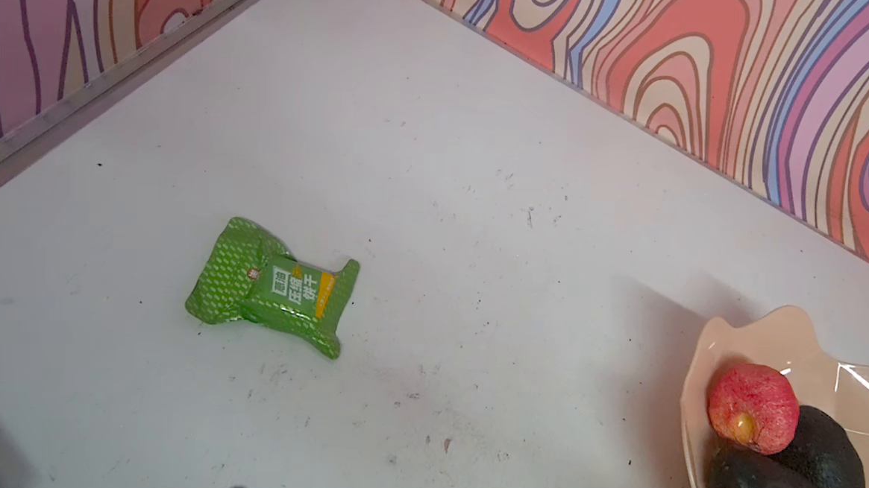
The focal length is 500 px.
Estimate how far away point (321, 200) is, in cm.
37.7
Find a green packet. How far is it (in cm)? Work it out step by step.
Location: (253, 284)
Edge pixels: (205, 264), (345, 304)
Apparent size = sqrt((345 - 205)^2 + (304 - 264)^2) = 146 px
Actual size ≈ 8.6 cm
Distance from the camera = focal length * actual size / apparent size = 500 * 8.6 / 146 = 29.5 cm
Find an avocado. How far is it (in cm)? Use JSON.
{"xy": [820, 455], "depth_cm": 35.2}
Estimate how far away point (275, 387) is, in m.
0.295
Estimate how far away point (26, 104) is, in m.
0.366
